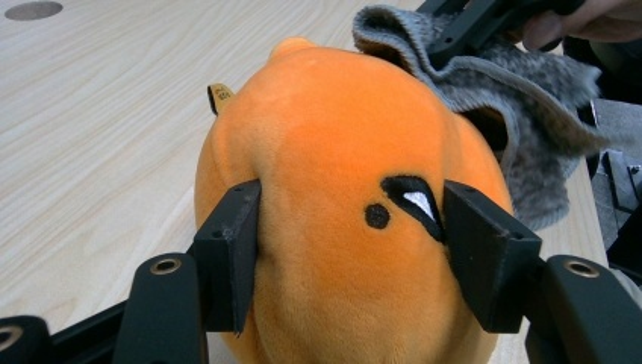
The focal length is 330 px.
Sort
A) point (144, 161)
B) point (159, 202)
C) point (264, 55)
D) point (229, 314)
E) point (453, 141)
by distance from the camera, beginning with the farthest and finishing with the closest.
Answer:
point (264, 55) → point (144, 161) → point (159, 202) → point (453, 141) → point (229, 314)

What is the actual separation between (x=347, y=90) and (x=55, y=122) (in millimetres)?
233

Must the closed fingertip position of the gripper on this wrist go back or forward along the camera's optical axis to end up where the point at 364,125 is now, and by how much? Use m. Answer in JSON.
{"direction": "back", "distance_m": 0.026}

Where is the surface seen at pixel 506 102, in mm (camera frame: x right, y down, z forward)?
(76, -33, 134)

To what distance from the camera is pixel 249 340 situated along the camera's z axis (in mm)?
86

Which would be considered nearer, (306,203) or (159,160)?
(306,203)

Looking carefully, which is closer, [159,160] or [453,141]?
[453,141]

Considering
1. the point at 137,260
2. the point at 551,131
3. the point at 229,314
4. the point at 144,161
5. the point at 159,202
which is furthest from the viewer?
the point at 144,161

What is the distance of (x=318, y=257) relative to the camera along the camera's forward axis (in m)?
0.078

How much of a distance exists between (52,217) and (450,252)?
0.200m

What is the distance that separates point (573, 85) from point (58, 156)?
10.98 inches

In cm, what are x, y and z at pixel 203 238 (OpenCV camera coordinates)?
(-2.3, 1.1, 6.4)

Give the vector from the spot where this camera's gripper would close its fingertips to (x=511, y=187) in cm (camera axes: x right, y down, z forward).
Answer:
(7.2, -0.5, 2.8)

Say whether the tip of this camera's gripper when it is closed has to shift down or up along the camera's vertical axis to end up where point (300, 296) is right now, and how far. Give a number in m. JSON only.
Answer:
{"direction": "down", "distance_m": 0.019}

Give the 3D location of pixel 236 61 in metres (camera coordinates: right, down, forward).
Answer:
(-0.074, -0.106, 0.289)

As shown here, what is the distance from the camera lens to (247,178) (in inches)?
3.56

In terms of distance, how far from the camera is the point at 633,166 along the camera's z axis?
4.061ft

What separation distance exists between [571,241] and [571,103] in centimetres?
9.1

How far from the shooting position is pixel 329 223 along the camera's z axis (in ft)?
0.263

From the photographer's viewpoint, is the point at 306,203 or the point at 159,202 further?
the point at 159,202

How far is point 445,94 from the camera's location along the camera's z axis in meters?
0.141

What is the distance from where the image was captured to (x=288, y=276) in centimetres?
7.8

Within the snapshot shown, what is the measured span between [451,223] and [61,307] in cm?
16.7

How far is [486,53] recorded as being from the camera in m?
0.149

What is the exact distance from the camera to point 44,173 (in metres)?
0.194

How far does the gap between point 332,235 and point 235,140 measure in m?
0.039

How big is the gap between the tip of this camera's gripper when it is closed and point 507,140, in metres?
0.076
